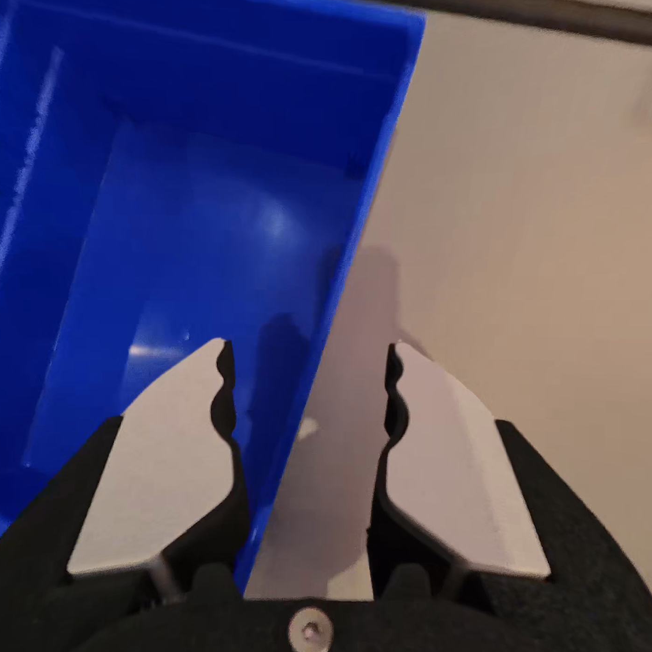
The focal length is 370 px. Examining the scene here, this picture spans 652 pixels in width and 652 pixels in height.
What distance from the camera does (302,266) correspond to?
0.250 meters

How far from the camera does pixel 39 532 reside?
0.058 metres

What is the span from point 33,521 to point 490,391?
0.743 ft

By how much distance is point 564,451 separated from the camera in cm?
21.9

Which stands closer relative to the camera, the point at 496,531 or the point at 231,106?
the point at 496,531

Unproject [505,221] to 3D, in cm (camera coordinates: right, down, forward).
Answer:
(10.7, -6.0, 24.0)

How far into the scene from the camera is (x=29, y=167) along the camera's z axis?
22.4cm

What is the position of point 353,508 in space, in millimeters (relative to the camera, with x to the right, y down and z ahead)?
(17, 119, 229)

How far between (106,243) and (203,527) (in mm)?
263

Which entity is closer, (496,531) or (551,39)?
(496,531)

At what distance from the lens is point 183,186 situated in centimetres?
26.6

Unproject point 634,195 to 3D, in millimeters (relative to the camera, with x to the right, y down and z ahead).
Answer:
(176, -72, 233)

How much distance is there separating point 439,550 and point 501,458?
2.8 centimetres

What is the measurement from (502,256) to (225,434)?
20.5cm

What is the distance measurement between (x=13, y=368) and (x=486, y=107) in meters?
0.341

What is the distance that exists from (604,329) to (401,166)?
0.156m

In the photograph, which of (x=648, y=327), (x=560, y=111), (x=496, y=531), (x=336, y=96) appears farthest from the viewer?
(x=560, y=111)

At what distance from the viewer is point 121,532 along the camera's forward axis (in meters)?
0.059

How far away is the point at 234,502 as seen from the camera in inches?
2.60

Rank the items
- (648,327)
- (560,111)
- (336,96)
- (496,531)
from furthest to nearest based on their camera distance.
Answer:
(560,111)
(648,327)
(336,96)
(496,531)

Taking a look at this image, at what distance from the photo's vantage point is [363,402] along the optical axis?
9.32 inches

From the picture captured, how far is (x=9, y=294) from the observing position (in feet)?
0.745

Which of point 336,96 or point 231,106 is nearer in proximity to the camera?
point 336,96
